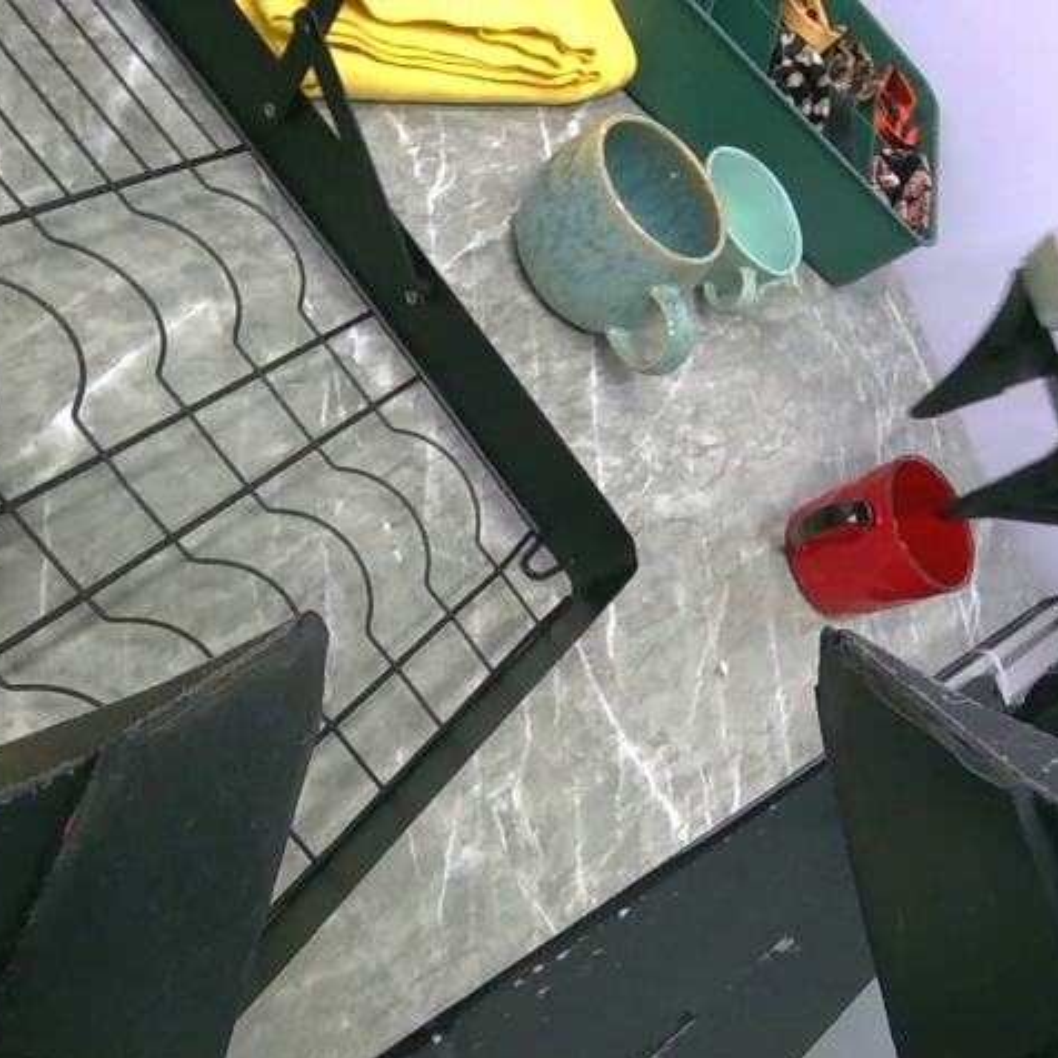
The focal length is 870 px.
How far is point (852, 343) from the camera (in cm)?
71.7
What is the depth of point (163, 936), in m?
0.095
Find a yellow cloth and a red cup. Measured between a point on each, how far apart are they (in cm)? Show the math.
Yellow cloth: at (401, 50), depth ≈ 46.4 cm
Red cup: at (870, 545), depth ≈ 51.5 cm
Difference in the image plane ≈ 37.8 cm
Depth difference = 51.5 - 46.4 = 5.1 cm
Distance = √(difference in the image plane² + depth difference²) = √(37.8² + 5.1²) = 38.1 cm
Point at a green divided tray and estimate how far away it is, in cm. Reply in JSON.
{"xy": [703, 83], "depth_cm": 60.0}
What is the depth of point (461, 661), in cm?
39.8
